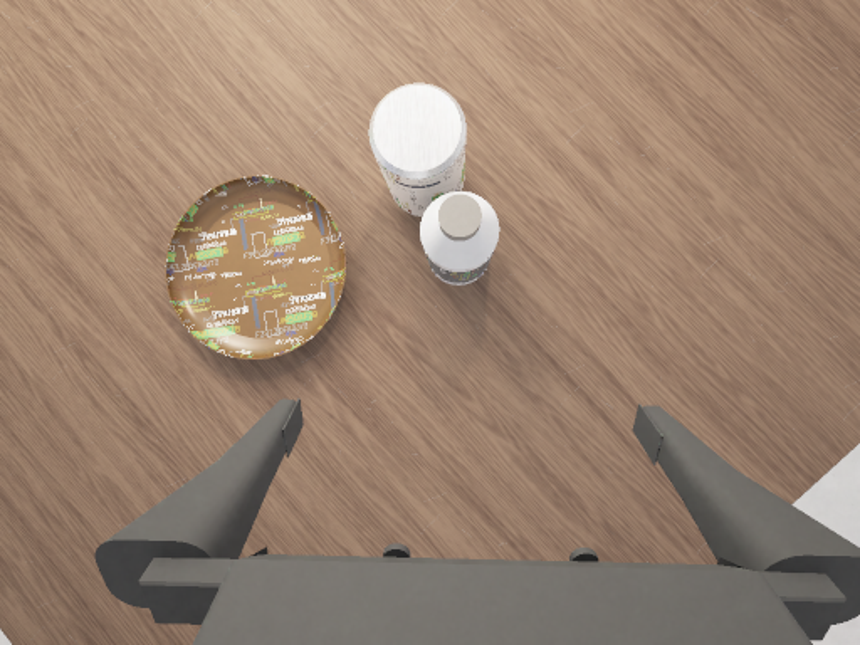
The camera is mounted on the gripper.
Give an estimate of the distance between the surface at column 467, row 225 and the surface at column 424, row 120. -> approx. 9.4 centimetres
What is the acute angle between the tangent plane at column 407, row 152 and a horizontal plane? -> approx. 0 deg
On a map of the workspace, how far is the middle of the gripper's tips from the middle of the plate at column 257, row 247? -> approx. 21.8 centimetres
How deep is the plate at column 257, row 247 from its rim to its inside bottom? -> approx. 1.7 centimetres
